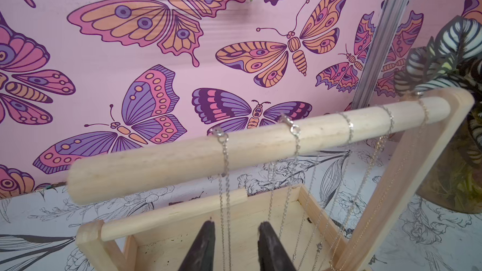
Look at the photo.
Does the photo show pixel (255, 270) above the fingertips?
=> No.
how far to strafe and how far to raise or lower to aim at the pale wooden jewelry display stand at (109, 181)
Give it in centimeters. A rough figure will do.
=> Needs 5 cm to the left and 4 cm up to point at the pale wooden jewelry display stand at (109, 181).
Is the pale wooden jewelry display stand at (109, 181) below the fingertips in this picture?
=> No.
